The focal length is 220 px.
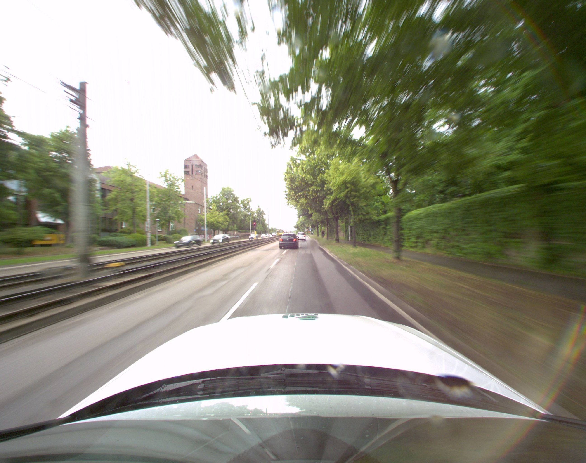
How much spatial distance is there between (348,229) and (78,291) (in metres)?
27.6

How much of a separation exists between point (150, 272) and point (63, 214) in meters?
22.3

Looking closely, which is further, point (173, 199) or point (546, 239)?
point (173, 199)

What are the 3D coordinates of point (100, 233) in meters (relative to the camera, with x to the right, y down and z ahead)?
(-29.30, 0.49, 32.64)

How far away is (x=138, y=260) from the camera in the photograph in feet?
39.1

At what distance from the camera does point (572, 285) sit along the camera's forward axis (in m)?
4.99

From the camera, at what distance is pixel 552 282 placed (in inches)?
209

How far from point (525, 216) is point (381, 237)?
1188 cm

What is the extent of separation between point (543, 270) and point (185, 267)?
1200 cm

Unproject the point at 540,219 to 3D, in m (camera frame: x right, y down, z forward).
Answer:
(7.40, -0.33, 6.66)

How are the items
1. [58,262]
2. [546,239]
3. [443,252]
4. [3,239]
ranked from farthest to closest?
[3,239] → [58,262] → [443,252] → [546,239]

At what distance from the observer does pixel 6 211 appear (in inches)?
689

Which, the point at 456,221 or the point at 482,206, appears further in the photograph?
the point at 456,221

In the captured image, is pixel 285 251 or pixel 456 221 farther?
pixel 285 251

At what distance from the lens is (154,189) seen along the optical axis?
131ft

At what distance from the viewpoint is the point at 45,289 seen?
5.88 m

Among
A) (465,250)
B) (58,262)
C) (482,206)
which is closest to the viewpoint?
(482,206)

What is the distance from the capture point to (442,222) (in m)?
11.2

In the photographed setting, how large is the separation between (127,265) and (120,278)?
3.72m

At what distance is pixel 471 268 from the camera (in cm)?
754

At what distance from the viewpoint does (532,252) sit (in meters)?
6.71

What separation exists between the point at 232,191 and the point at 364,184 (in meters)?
55.7

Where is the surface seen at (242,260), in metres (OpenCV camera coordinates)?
(-2.97, 1.61, 11.84)
